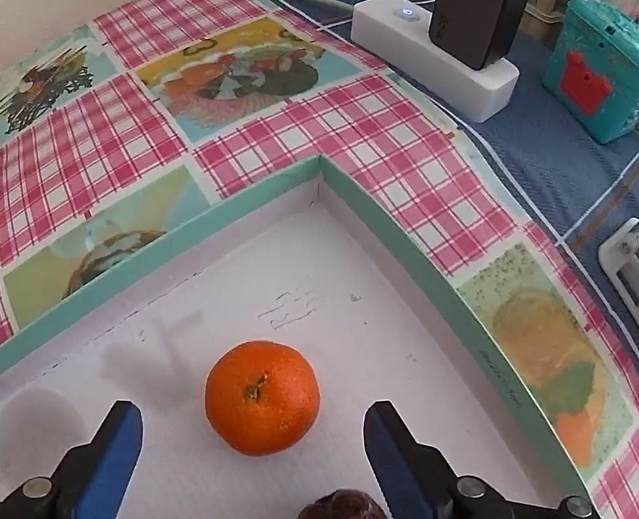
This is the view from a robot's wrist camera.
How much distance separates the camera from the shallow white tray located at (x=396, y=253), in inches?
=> Looks like 6.2 inches.
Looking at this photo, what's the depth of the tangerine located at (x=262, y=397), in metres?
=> Close to 0.116 metres.
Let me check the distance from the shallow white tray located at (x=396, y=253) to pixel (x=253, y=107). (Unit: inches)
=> Close to 4.6 inches.
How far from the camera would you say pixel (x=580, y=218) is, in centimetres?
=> The camera is 19.8 centimetres from pixel (x=580, y=218).
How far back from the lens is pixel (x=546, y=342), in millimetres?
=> I'd say 165 millimetres.
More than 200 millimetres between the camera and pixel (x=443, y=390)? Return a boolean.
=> False
